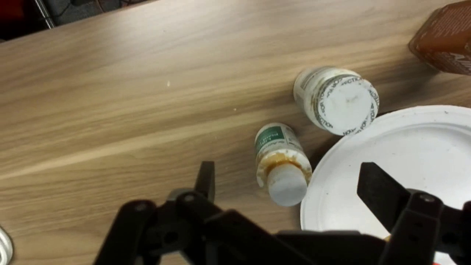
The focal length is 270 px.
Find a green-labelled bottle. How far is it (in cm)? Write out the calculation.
Pixel: (282, 162)
Edge pixels: (256, 177), (304, 152)
Apparent size = sqrt((304 - 256)^2 + (177 - 152)^2) = 54 px
Physical size: about 4.0 cm
Distance = focal length * physical size / apparent size = 270 * 4.0 / 54 = 20.0 cm
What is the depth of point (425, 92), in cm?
25.3
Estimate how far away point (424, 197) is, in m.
0.115
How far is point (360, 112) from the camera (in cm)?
17.6
